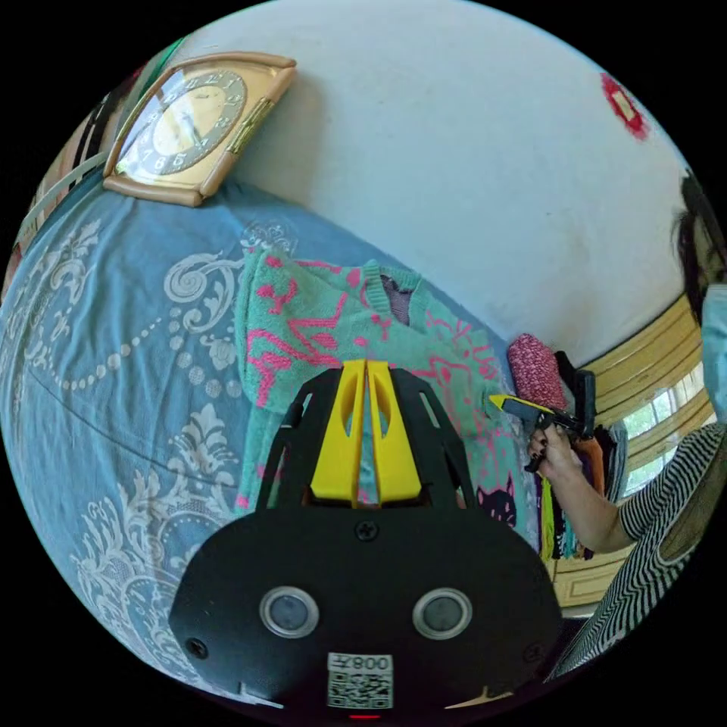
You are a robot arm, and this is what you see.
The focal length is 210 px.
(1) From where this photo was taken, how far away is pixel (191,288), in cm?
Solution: 25.6 cm or so.
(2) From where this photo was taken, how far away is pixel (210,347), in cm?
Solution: 24.8 cm or so.
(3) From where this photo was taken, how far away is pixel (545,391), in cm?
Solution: 72.1 cm or so.
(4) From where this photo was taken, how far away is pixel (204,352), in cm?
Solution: 24.1 cm or so.
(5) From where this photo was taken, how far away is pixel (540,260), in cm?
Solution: 61.1 cm or so.
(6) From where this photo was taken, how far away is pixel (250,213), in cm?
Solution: 38.0 cm or so.
